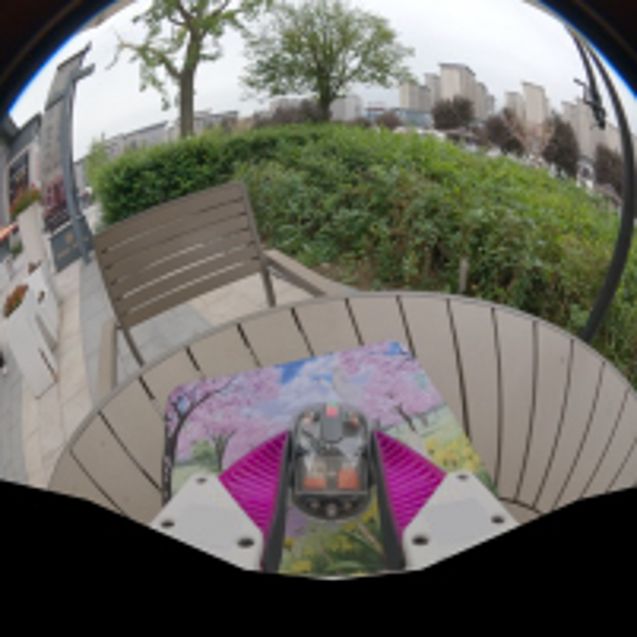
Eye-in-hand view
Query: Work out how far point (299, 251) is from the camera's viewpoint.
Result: 84.4 in.
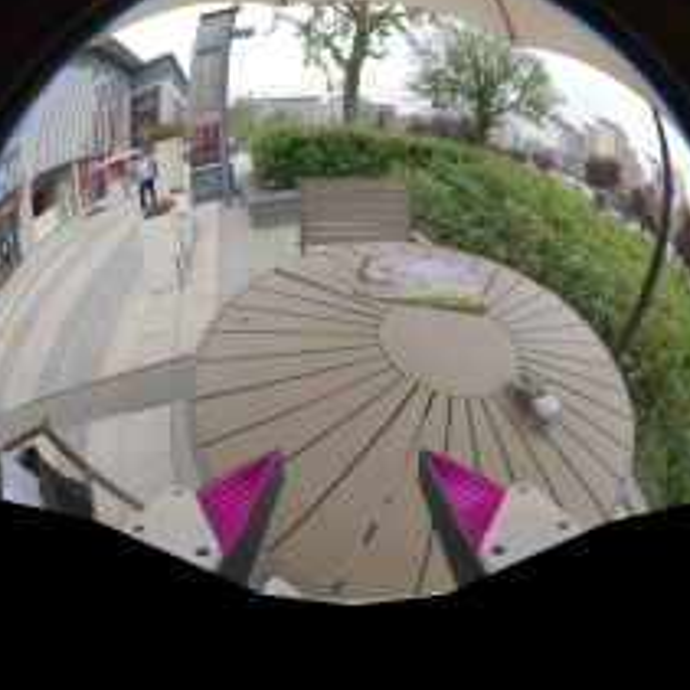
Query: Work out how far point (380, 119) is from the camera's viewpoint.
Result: 157.7 in.
